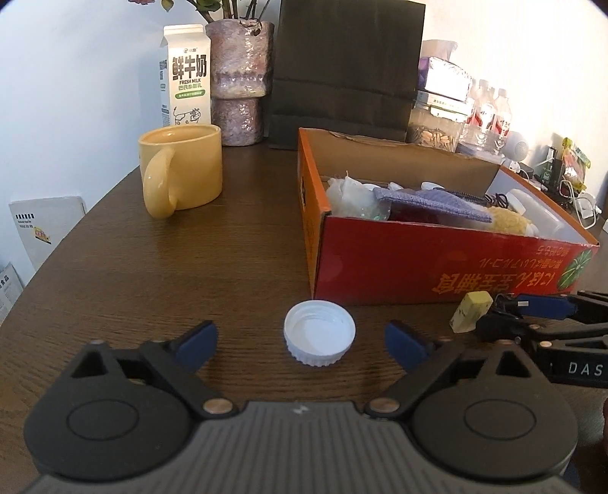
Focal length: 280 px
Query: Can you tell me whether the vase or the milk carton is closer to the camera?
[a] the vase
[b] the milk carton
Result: b
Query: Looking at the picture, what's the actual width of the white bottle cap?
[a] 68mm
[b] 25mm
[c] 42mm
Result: c
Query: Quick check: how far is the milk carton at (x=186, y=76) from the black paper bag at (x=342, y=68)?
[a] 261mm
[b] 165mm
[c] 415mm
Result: a
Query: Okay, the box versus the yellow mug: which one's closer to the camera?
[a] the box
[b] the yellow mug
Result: a
